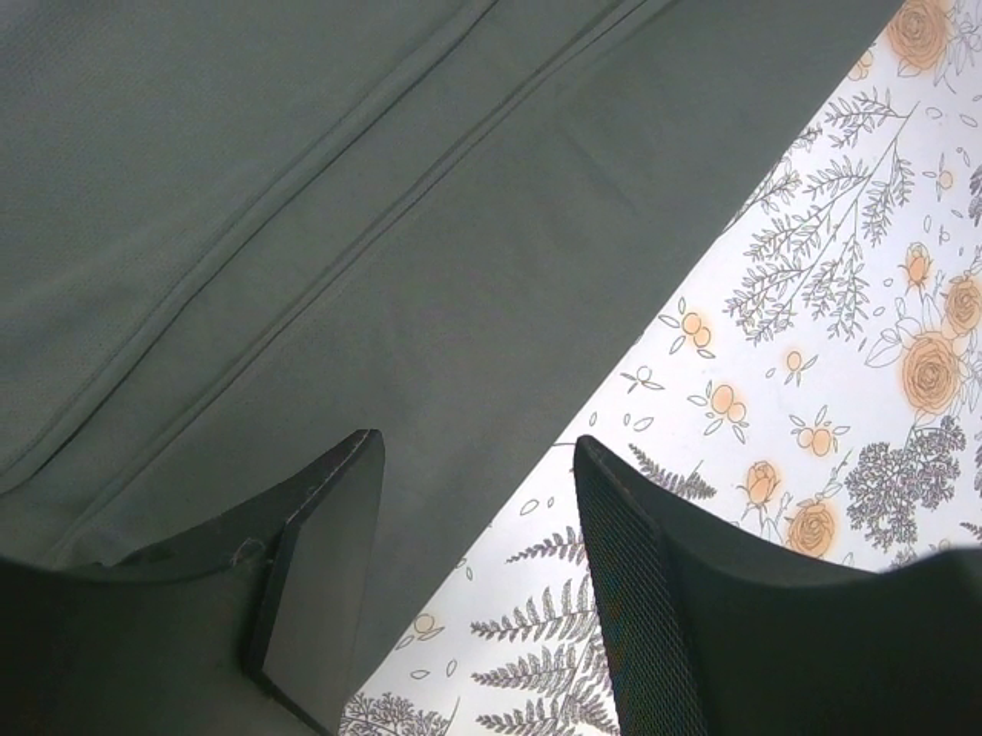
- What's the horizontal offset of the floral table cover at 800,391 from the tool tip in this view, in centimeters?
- Right: 14.9 cm.
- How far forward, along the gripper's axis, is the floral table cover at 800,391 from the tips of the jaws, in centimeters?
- 8.9 cm.
